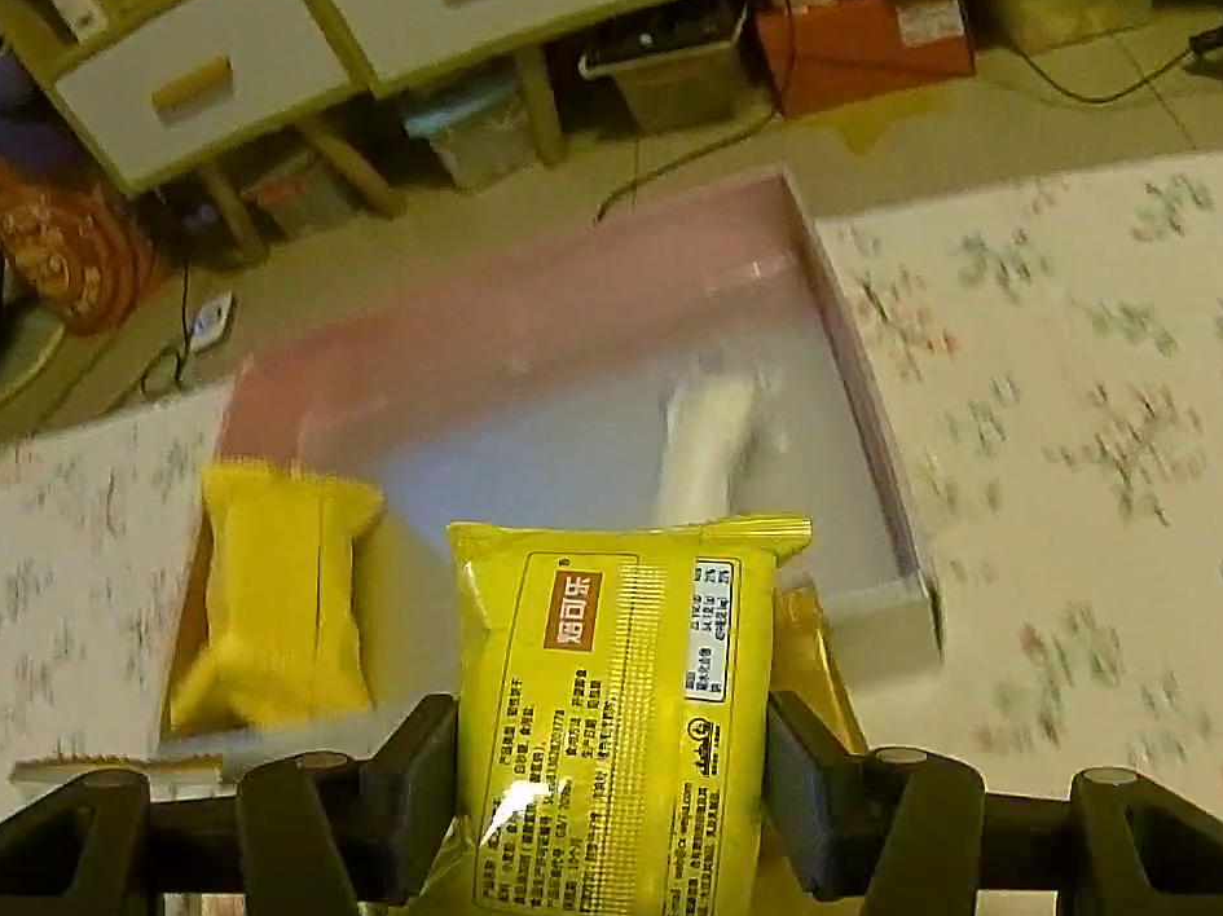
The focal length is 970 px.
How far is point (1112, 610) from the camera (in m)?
0.253
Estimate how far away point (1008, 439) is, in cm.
30.1
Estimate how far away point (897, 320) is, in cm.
35.0
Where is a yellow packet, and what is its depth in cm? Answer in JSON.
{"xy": [612, 656], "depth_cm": 13.2}
